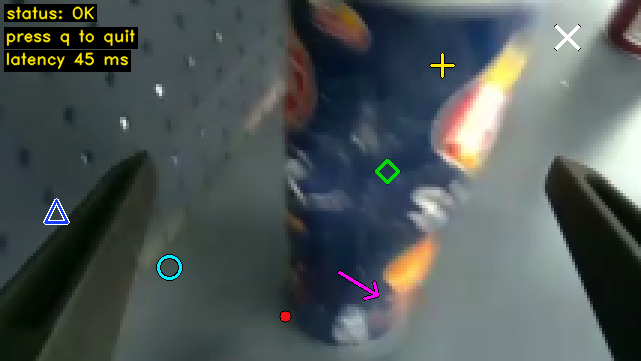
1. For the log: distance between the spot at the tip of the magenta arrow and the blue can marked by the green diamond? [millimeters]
78
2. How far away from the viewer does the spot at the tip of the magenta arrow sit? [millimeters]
209
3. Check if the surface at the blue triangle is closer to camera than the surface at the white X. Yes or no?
yes
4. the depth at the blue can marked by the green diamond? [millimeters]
150
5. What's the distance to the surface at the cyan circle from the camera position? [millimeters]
285
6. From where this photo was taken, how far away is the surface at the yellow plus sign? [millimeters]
120
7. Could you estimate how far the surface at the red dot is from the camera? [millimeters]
267
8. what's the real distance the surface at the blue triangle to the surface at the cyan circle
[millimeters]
82
